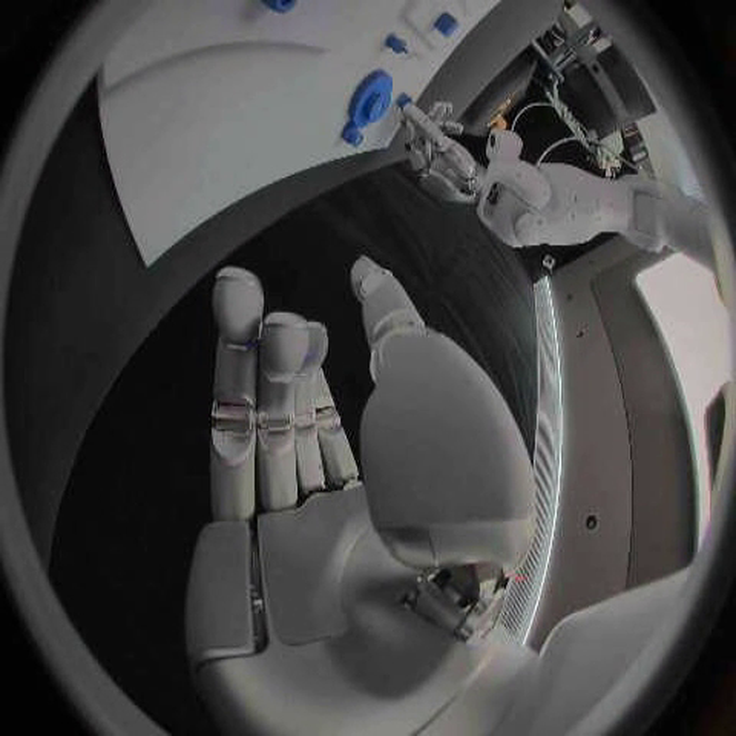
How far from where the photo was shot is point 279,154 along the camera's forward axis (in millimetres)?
143

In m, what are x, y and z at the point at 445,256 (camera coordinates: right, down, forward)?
(0.516, -0.547, 1.151)

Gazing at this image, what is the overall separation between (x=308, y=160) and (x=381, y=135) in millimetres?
159

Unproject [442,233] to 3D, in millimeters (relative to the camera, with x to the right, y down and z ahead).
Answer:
(530, -705, 1199)

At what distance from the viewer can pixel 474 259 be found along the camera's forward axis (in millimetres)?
1368

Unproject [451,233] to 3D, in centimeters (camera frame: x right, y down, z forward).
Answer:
(63.3, -75.5, 126.8)

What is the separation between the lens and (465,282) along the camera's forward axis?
47.38 inches

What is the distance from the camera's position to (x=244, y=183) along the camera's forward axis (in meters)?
0.137

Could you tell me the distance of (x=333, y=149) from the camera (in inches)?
7.87

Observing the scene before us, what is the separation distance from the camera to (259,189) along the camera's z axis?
0.557 feet

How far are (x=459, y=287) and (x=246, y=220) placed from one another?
1.236m

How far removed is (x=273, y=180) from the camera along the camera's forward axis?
164mm

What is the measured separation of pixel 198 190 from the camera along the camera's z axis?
0.101m

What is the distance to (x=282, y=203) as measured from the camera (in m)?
0.221

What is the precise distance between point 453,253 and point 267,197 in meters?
1.320

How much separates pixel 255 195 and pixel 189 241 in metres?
0.078
